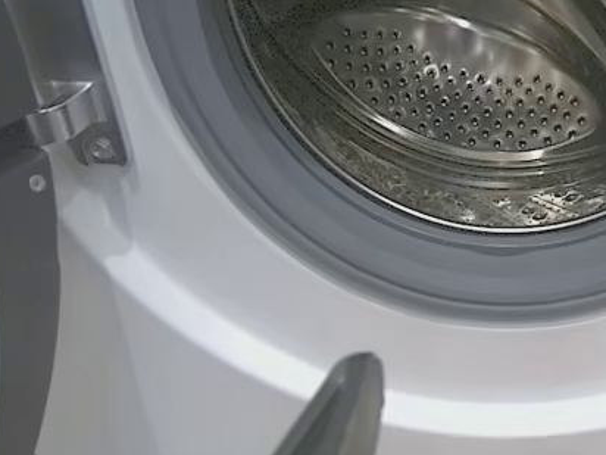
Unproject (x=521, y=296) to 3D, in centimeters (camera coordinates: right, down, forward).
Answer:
(12.2, 3.9, 40.7)

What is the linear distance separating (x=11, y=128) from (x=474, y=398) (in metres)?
0.28

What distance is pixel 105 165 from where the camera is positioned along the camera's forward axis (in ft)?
1.39

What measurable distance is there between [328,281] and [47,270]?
0.14 metres

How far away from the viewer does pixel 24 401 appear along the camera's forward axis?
38.1 cm

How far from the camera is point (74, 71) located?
39.2 centimetres

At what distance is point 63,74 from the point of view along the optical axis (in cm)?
39.2

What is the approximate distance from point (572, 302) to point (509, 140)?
374 millimetres

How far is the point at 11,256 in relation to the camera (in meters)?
0.36

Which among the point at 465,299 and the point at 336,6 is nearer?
the point at 465,299

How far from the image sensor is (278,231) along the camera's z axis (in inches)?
16.70

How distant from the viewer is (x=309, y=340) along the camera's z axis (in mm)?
457

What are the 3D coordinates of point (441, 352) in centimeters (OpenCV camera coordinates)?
(8.2, 7.7, 44.3)

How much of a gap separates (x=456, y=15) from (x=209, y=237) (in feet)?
1.32

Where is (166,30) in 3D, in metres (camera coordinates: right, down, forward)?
(-0.058, -0.089, 0.371)

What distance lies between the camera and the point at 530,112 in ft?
2.40

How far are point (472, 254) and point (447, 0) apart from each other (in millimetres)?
368

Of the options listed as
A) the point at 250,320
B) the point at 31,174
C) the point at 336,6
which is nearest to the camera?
the point at 31,174

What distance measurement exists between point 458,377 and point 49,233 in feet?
0.76

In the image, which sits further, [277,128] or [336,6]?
[336,6]

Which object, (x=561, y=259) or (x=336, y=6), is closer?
(x=561, y=259)

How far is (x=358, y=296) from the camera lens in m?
0.43

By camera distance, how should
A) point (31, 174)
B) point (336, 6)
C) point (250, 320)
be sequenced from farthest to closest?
1. point (336, 6)
2. point (250, 320)
3. point (31, 174)
